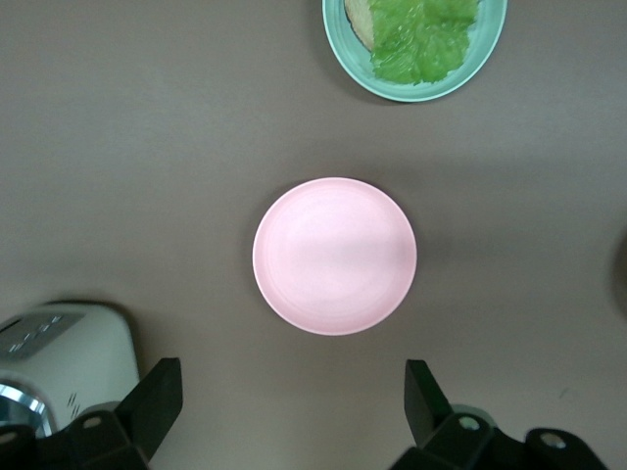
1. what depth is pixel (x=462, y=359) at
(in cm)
Close to 53.2 centimetres.
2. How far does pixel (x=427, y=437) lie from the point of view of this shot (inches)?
About 4.5 inches.
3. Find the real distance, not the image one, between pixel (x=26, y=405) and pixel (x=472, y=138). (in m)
Estimated: 0.535 metres.
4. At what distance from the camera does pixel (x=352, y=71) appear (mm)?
Its depth is about 419 millimetres.
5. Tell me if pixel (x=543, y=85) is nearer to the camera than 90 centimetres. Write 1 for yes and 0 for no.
1
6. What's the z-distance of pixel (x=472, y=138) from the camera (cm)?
The camera is 46.1 centimetres from pixel (x=472, y=138).
